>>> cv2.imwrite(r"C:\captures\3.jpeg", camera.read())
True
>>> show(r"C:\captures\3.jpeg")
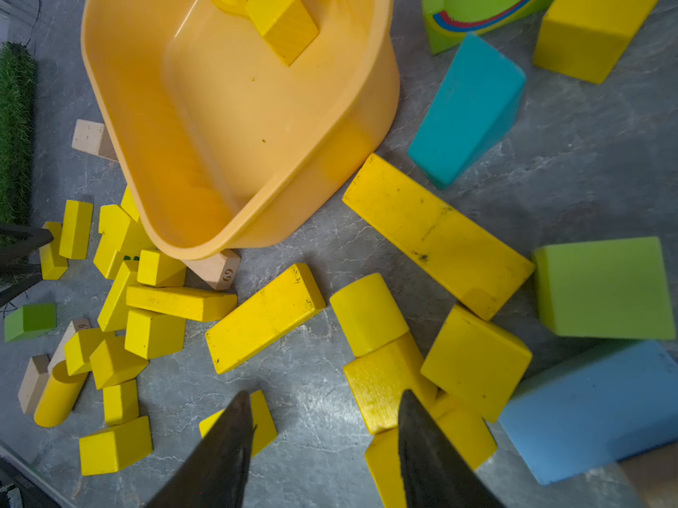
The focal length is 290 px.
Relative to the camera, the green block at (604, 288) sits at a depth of 4 inches.
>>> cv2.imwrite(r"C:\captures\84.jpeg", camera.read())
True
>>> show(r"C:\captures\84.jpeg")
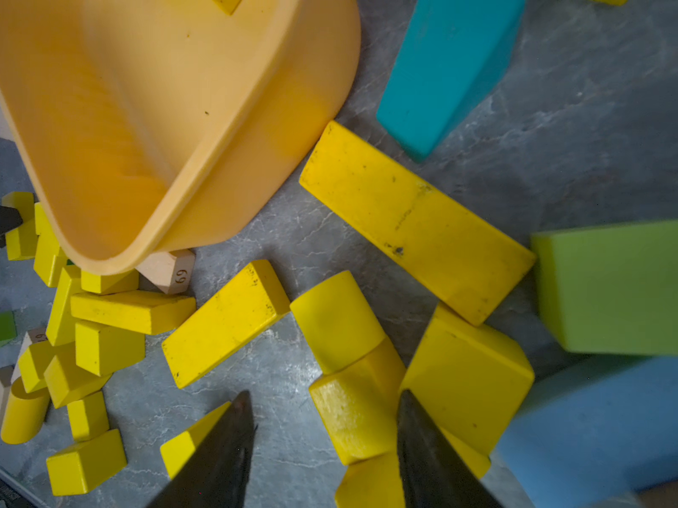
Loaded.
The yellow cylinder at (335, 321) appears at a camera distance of 4 inches.
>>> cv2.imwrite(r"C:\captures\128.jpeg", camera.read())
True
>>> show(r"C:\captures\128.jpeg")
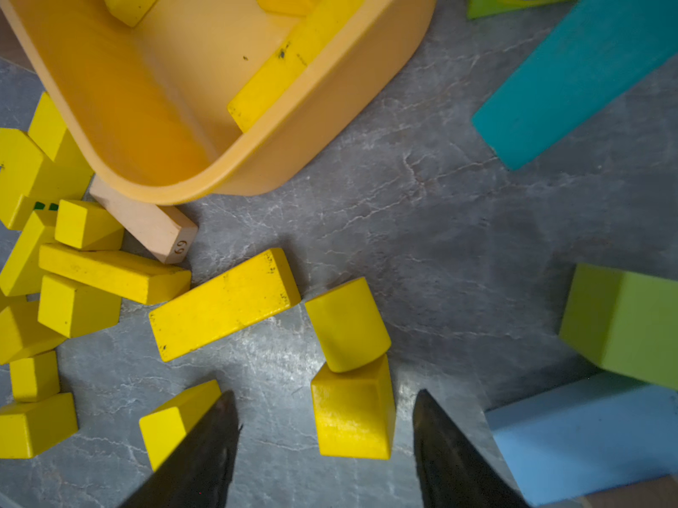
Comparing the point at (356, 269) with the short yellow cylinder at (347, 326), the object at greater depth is the point at (356, 269).
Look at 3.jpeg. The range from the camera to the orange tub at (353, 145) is 5 inches.
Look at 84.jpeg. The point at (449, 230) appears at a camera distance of 4 inches.
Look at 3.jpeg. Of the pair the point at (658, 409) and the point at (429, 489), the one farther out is the point at (658, 409).
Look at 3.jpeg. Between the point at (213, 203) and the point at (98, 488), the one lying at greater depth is the point at (98, 488).
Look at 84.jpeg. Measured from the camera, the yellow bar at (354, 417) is 4 inches away.
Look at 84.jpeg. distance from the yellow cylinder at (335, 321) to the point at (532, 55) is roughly 5 inches
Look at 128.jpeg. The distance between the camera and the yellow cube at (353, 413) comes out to 5 inches.
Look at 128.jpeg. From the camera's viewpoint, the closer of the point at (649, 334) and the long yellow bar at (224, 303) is the point at (649, 334).
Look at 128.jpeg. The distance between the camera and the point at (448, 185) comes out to 5 inches.
